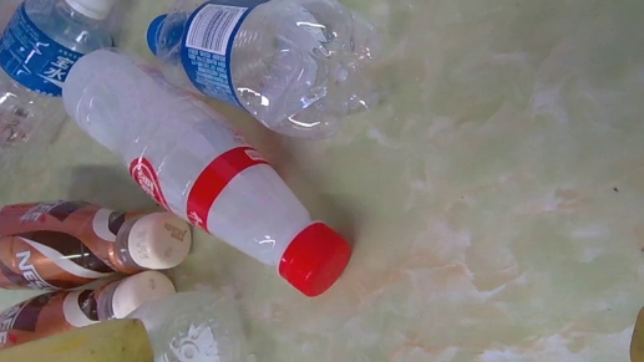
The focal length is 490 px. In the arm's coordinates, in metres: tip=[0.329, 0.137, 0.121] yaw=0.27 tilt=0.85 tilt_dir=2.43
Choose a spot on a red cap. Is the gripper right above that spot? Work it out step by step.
Red cap: at (315, 259)
Spot straight below the gripper: (547, 299)
Offset right in the image ≈ -0.090 m
Offset up in the image ≈ 0.018 m
Image right, in the arm's axes = (cos(yaw), sin(yaw)) = (cos(0.27), sin(0.27)) = (0.964, 0.267)
Image up, in the arm's axes = (-sin(yaw), cos(yaw)) = (-0.267, 0.964)
Move = offset right × image right + offset up × image up = -0.090 × (0.964, 0.267) + 0.018 × (-0.267, 0.964) = (-0.092, -0.007) m
Goal = tip + move = (0.329, 0.137) + (-0.092, -0.007) = (0.237, 0.130) m
Distance to move = √((-0.092)² + (-0.007)²) = 0.092 m
Lined up (within 0.02 m)? 0.092 ≥ 0.02, so no
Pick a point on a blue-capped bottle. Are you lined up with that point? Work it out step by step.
Blue-capped bottle: at (287, 59)
Spot straight below the gripper: (547, 299)
Offset right in the image ≈ -0.080 m
Offset up in the image ≈ 0.098 m
Image right, in the arm's axes = (cos(yaw), sin(yaw)) = (cos(0.27), sin(0.27)) = (0.964, 0.267)
Image up, in the arm's axes = (-sin(yaw), cos(yaw)) = (-0.267, 0.964)
Move = offset right × image right + offset up × image up = -0.080 × (0.964, 0.267) + 0.098 × (-0.267, 0.964) = (-0.103, 0.073) m
Goal = tip + move = (0.329, 0.137) + (-0.103, 0.073) = (0.226, 0.210) m
Distance to move = √((-0.103)² + 0.073²) = 0.126 m
Lined up (within 0.02 m)? 0.126 ≥ 0.02, so no
